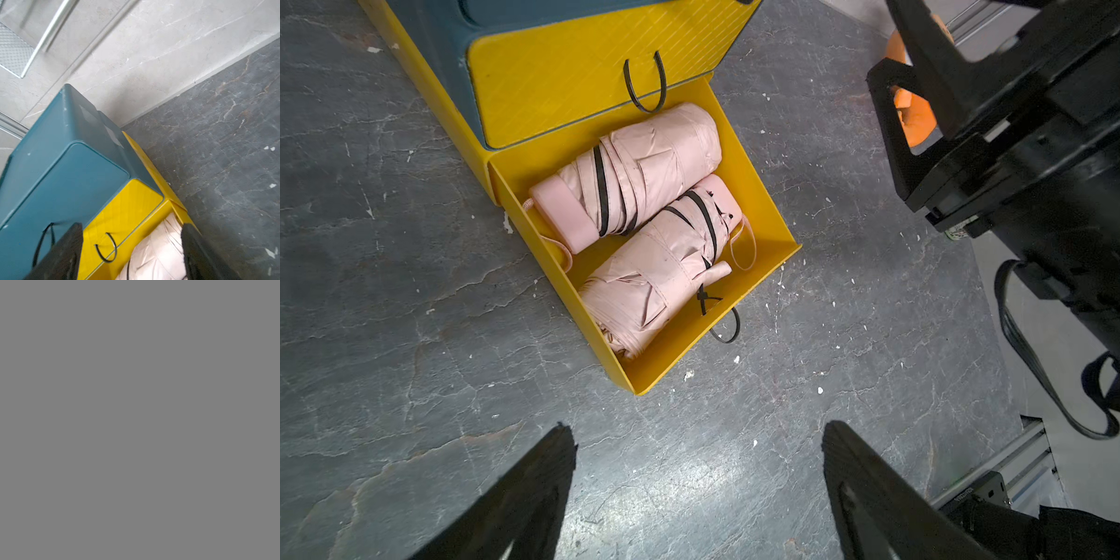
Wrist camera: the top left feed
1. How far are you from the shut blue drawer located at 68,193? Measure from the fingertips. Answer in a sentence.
The straight-line distance between the gripper tips and the shut blue drawer located at 68,193 is 8.7 cm.
